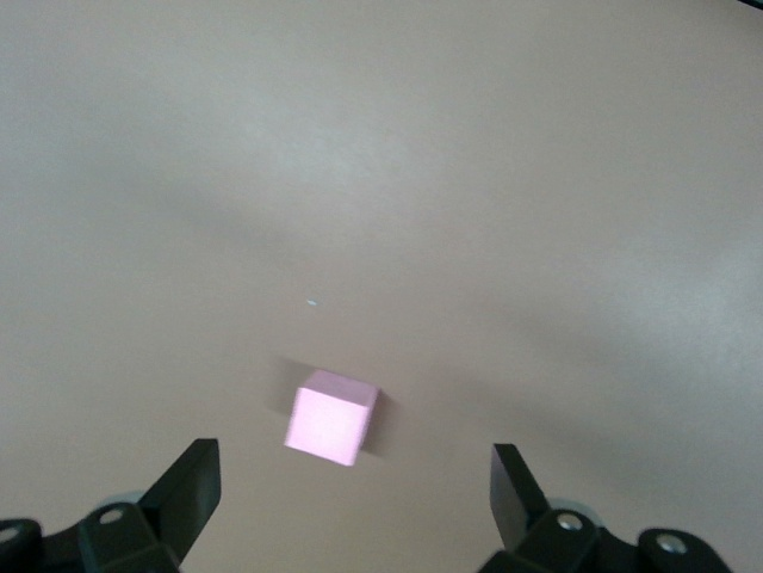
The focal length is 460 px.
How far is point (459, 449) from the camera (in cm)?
46.1
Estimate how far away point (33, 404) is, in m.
0.535
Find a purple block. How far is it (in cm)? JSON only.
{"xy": [329, 420], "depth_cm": 41.7}
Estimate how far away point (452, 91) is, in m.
0.420
